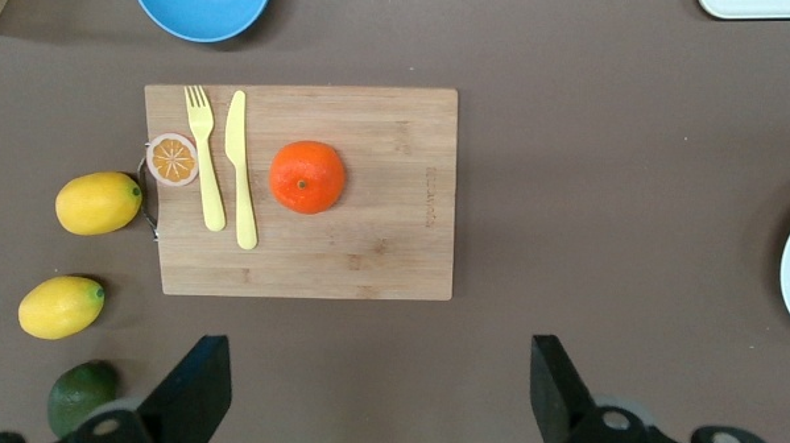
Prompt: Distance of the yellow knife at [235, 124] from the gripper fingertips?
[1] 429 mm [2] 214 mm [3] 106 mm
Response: [1] 429 mm

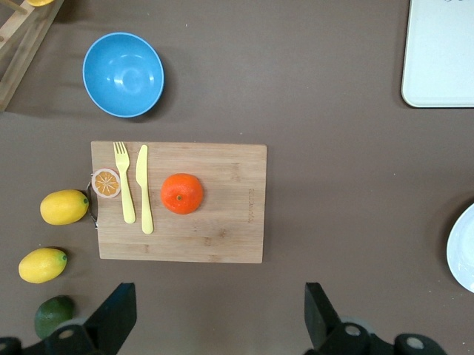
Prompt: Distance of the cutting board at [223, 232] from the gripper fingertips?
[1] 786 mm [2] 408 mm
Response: [2] 408 mm

